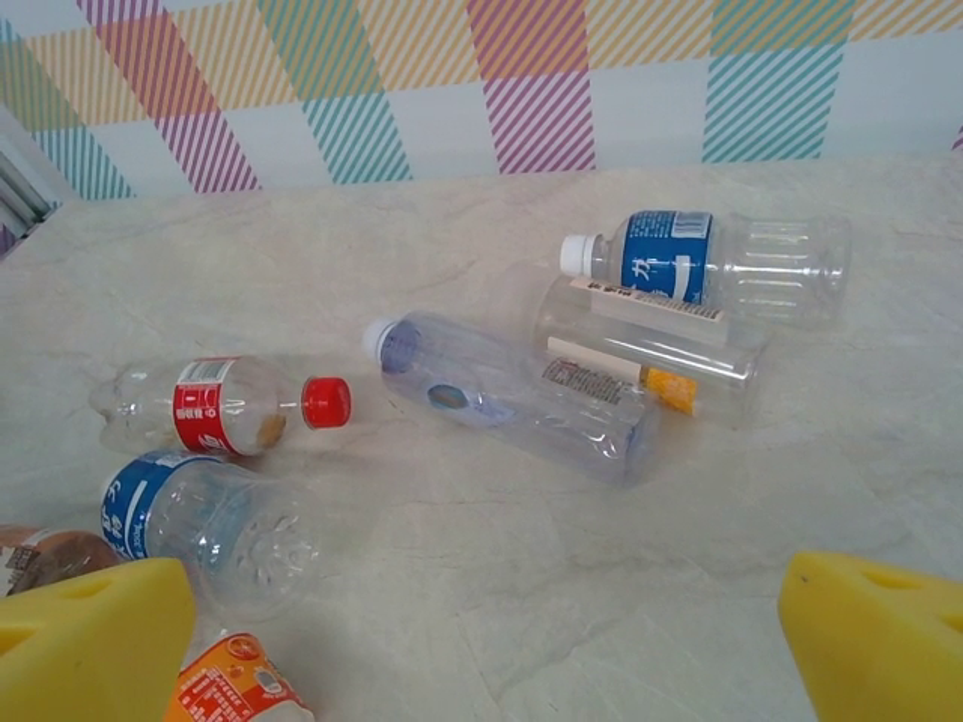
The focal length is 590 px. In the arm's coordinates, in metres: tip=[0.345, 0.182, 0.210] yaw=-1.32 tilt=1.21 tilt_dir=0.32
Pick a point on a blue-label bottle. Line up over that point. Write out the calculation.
Blue-label bottle: at (709, 265)
Spot straight below the gripper: below the picture
Error right in the picture ≈ 0.103 m
Error up in the picture ≈ 0.226 m
Picture right, in the arm's axes = (cos(yaw), sin(yaw)) = (cos(-1.32), sin(-1.32)) = (0.248, -0.969)
Picture up, in the arm's axes = (-sin(yaw), cos(yaw)) = (0.969, 0.248)
Move = error right × picture right + error up × picture up = 0.103 × (0.248, -0.969) + 0.226 × (0.969, 0.248) = (0.245, -0.044) m
New position = tip + move = (0.345, 0.182) + (0.245, -0.044) = (0.590, 0.138) m
Distance to move = √(0.245² + (-0.044)²) = 0.249 m
Lined up to begin with (within 0.02 m)? 0.249 ≥ 0.02, so no
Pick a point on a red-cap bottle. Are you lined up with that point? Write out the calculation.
Red-cap bottle: at (226, 406)
Spot straight below the gripper: below the picture
Error right in the picture ≈ -0.177 m
Error up in the picture ≈ 0.173 m
Picture right, in the arm's axes = (cos(yaw), sin(yaw)) = (cos(-1.32), sin(-1.32)) = (0.248, -0.969)
Picture up, in the arm's axes = (-sin(yaw), cos(yaw)) = (0.969, 0.248)
Move = error right × picture right + error up × picture up = -0.177 × (0.248, -0.969) + 0.173 × (0.969, 0.248) = (0.124, 0.214) m
New position = tip + move = (0.345, 0.182) + (0.124, 0.214) = (0.469, 0.396) m
Distance to move = √(0.124² + 0.214²) = 0.247 m
Lined up (within 0.02 m)? 0.247 ≥ 0.02, so no
